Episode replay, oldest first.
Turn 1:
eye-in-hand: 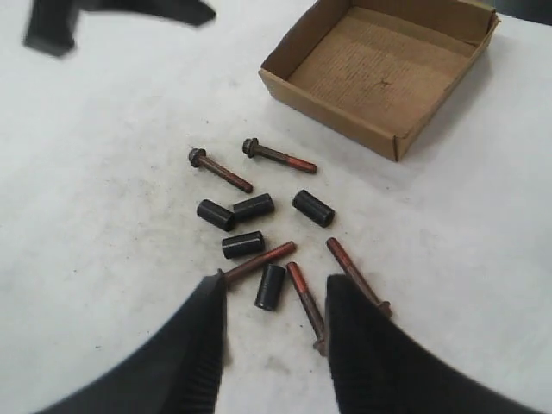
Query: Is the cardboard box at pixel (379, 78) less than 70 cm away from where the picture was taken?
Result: yes
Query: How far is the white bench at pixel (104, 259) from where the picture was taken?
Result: approx. 40.0 cm
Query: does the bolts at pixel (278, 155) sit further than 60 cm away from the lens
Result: no
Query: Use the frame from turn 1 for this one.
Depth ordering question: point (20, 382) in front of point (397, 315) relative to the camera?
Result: no
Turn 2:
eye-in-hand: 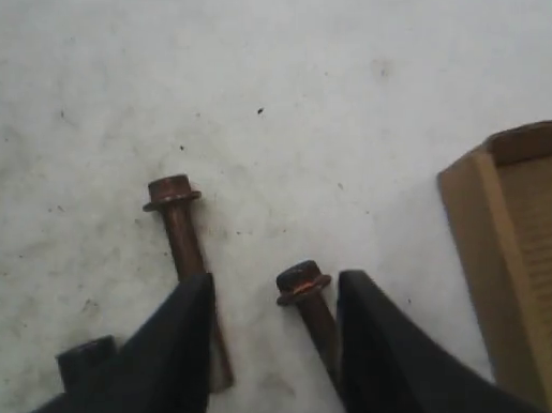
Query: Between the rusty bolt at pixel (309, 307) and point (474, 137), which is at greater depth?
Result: point (474, 137)
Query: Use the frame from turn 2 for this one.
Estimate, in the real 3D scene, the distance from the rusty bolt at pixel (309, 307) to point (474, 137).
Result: approx. 9.4 cm
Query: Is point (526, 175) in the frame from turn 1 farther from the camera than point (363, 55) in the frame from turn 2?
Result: yes
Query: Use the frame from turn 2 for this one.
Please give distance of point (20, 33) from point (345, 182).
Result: approx. 13.8 cm
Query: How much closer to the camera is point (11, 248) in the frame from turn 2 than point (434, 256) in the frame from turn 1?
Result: 13.9 cm
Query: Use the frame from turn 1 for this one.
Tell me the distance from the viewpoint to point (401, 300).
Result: approx. 31.8 cm
